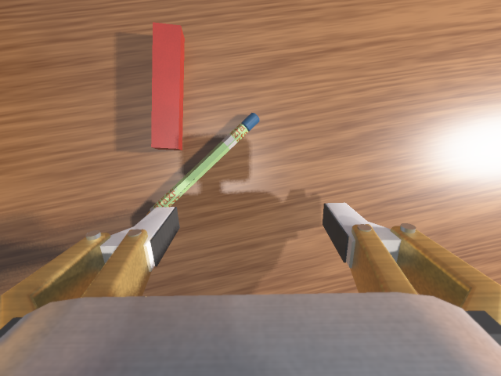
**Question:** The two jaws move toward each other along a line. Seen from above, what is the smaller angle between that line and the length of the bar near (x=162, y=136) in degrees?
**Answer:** about 86°

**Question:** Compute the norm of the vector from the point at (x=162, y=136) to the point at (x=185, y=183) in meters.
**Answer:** about 0.032 m

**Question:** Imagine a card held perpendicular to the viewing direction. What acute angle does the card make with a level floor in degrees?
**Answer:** about 8°

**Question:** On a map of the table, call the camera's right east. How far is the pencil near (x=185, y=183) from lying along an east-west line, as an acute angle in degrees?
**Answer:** about 44°

